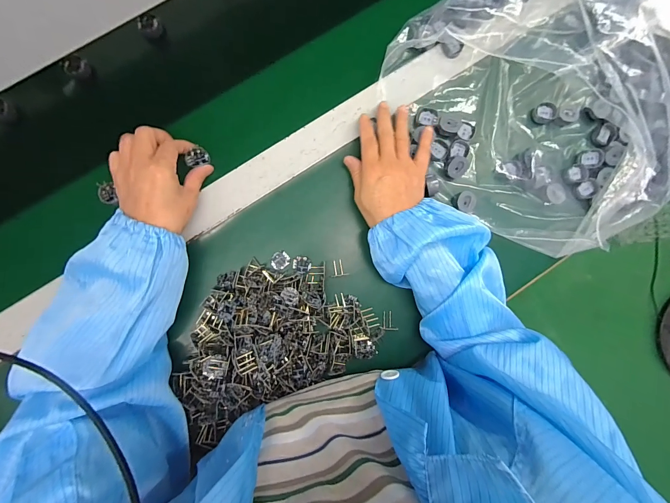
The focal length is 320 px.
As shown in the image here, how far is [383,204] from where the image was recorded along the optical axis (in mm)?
375

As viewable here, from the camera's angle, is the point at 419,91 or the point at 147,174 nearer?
the point at 147,174

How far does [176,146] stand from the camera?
1.247 ft

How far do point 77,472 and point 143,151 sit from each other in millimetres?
307

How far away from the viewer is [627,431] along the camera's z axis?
4.438 ft

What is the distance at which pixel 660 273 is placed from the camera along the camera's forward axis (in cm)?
124.1

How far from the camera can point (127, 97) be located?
0.597m

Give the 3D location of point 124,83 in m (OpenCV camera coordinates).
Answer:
(-0.380, -0.302, 0.583)

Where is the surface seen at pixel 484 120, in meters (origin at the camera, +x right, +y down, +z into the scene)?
(0.200, -0.175, 0.434)

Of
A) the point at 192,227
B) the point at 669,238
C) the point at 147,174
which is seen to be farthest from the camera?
the point at 669,238

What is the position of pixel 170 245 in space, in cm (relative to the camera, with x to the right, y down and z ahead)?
(-17.6, -0.6, 34.6)

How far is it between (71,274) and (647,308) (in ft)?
5.741

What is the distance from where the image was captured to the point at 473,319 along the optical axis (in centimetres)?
37.1

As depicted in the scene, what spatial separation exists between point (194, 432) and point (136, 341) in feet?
0.474

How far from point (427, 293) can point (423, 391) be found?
108 mm

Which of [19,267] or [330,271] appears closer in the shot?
[330,271]

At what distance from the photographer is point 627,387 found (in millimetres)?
1330

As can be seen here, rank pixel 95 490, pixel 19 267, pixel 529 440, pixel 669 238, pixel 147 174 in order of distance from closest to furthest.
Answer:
pixel 529 440
pixel 95 490
pixel 147 174
pixel 19 267
pixel 669 238

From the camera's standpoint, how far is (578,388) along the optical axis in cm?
30.2

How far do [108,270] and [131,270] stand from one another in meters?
0.025

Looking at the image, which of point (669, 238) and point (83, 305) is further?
point (669, 238)

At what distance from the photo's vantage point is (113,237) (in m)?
0.333

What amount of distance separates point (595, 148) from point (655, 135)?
86 millimetres
